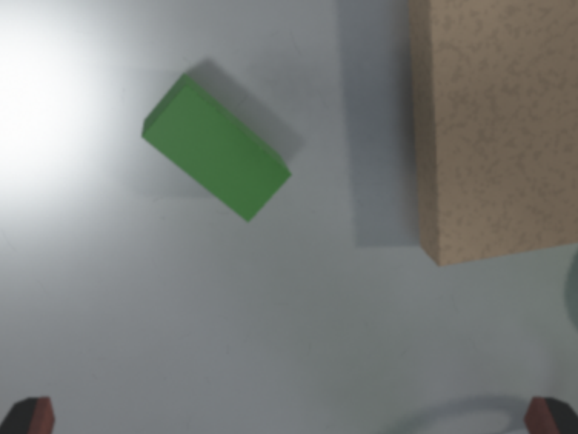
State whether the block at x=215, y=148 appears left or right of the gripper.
left
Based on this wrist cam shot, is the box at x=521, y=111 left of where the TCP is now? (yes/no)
No
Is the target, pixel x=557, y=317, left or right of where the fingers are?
right
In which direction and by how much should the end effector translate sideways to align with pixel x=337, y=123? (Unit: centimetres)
3.5 right
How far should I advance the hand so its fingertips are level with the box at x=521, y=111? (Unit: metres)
0.180
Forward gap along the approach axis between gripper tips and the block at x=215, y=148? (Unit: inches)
6.2
